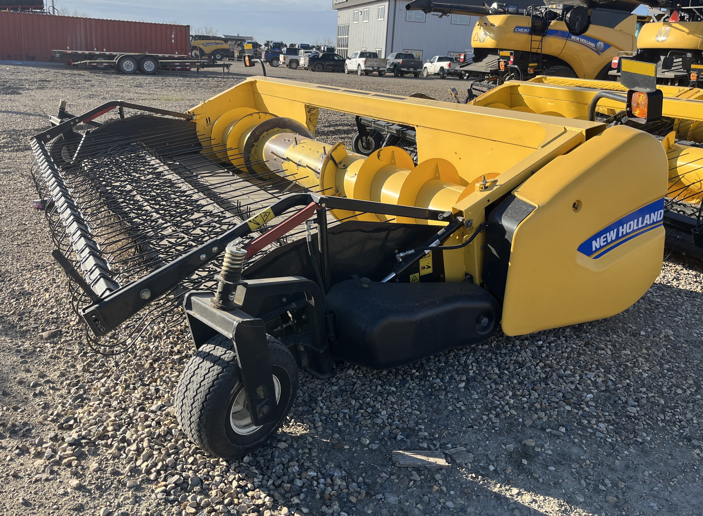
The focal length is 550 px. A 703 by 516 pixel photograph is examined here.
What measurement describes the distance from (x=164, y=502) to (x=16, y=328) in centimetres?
176

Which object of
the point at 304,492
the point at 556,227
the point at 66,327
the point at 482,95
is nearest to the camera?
the point at 304,492

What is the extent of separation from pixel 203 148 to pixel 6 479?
313cm

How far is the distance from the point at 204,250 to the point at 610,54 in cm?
990

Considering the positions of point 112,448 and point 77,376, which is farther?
point 77,376

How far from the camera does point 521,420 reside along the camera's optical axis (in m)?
2.38

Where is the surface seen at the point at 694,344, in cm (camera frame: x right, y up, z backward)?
(190, -48, -304)

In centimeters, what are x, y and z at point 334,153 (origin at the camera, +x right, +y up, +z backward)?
(-11, 68, -356)

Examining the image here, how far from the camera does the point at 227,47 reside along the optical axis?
3177 cm

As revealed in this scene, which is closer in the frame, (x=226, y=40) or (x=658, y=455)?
(x=658, y=455)

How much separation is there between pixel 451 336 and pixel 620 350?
3.40 ft

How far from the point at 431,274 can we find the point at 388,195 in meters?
0.62

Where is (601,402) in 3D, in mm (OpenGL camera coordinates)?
(1148, -665, -2514)

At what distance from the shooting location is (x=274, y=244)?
9.79ft

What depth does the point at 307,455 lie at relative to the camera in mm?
2143

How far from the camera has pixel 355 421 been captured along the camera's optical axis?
2.35 meters

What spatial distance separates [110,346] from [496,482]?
1.97m

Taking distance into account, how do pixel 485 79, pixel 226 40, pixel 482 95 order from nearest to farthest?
pixel 482 95 → pixel 485 79 → pixel 226 40

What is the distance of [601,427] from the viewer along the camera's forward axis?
235 centimetres

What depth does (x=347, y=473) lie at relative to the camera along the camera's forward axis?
2.07 metres

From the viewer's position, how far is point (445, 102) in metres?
3.46

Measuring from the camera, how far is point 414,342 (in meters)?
2.44

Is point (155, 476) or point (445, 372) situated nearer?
point (155, 476)
